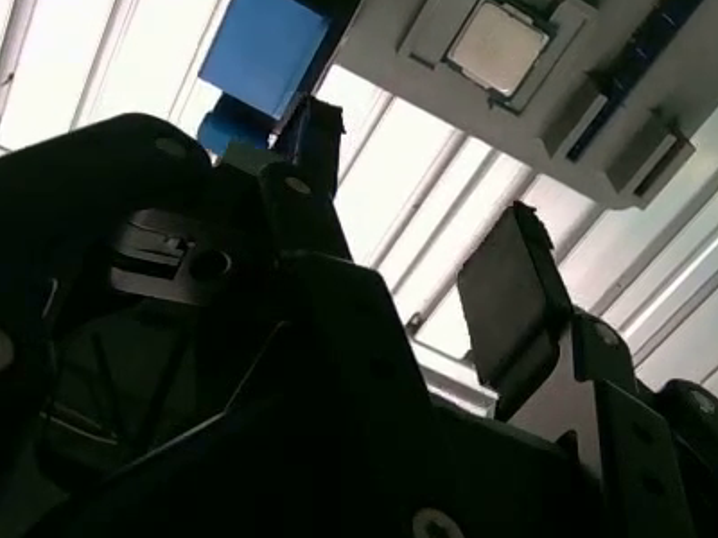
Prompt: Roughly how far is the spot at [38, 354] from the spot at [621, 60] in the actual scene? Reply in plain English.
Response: Just about 0.286 metres.

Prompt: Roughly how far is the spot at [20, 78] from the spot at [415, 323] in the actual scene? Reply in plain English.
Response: Just about 0.236 metres.

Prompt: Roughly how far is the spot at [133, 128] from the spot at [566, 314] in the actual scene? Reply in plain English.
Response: Just about 0.076 metres.

